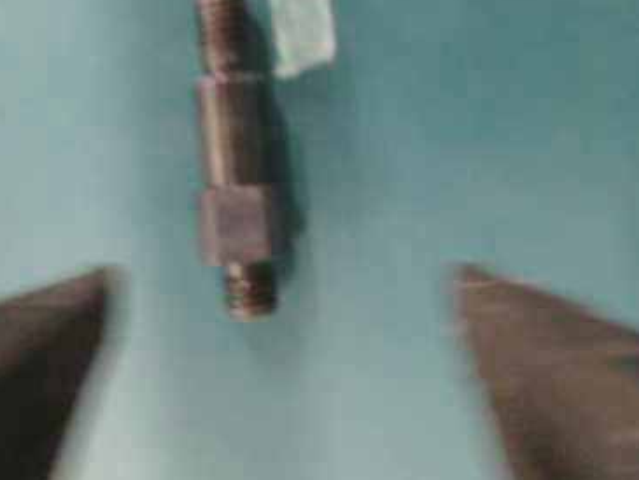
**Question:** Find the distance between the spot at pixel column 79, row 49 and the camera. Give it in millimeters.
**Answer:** about 219 mm

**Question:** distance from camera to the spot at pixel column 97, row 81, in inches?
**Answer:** about 8.7 in

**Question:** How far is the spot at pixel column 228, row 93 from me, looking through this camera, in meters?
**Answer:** about 0.214 m

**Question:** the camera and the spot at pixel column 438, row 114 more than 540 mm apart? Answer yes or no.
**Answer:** no

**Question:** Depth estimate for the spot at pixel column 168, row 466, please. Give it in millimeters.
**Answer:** about 234 mm

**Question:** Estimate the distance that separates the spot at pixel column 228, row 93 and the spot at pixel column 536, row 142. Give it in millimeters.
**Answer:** about 62 mm

